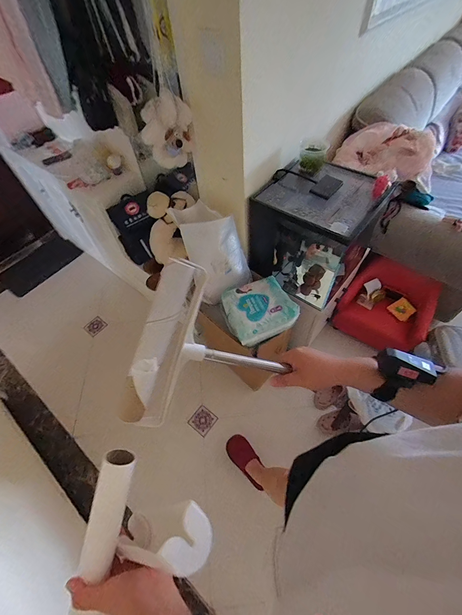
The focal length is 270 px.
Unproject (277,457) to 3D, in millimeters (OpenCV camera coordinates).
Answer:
(244, 780, 1413)

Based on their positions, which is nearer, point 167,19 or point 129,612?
point 129,612

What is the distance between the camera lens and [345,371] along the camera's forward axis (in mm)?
424

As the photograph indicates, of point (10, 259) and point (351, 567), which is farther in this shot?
point (10, 259)

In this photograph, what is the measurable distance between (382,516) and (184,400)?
130.3 cm

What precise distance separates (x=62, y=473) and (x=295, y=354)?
1.43 meters

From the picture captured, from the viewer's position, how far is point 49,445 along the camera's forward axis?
1.38m

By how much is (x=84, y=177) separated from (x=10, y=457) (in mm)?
1289

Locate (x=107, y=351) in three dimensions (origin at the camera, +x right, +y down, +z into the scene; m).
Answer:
(-0.794, 0.284, 1.747)

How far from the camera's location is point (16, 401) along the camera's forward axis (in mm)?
1459

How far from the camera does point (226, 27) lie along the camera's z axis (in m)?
0.65

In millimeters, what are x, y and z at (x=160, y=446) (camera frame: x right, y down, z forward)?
(-365, 718, 1401)

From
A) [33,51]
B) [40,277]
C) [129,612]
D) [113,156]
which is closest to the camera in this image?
[129,612]

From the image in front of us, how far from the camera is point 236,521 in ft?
4.34

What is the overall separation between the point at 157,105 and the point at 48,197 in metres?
1.46

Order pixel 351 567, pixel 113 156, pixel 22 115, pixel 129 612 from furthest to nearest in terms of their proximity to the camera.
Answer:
pixel 22 115
pixel 113 156
pixel 129 612
pixel 351 567

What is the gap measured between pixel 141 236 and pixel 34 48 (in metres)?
0.73

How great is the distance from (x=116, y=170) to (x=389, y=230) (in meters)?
1.44

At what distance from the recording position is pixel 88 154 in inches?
52.33

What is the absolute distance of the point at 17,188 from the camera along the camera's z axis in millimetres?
2155

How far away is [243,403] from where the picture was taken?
149.3cm

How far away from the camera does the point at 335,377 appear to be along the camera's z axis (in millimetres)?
431
